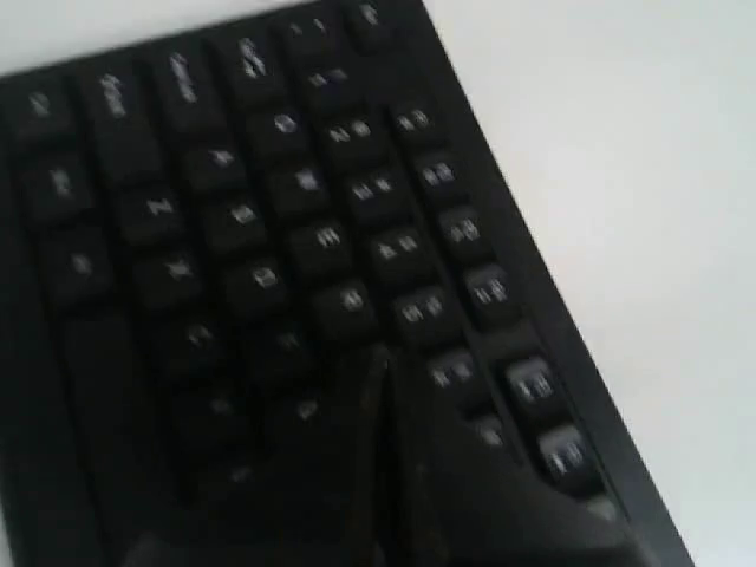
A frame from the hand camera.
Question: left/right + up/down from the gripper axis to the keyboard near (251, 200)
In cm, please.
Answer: You'd move 3.4 cm left and 3.4 cm up.

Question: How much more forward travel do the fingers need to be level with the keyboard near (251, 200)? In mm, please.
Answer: Around 49 mm to go.

